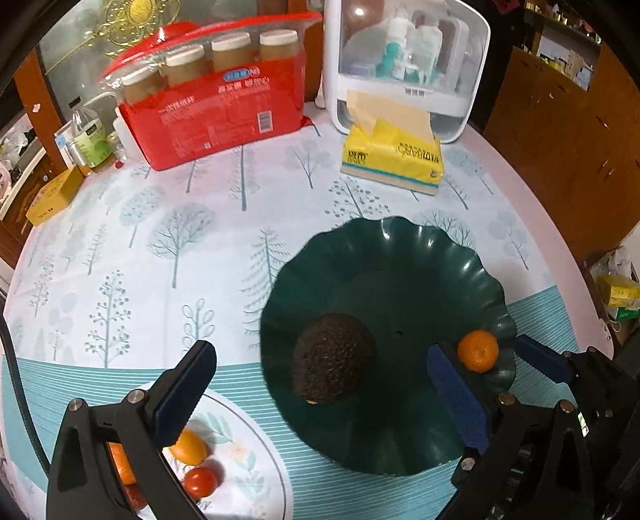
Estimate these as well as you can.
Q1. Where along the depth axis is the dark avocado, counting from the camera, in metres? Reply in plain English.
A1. The scene depth at the dark avocado is 0.154 meters.

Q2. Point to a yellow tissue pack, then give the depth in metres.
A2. [389, 157], 0.288 meters

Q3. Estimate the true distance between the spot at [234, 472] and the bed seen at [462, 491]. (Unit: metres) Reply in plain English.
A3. There isn't a bed in this view.

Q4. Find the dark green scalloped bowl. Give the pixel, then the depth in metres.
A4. [403, 256], 0.249 meters

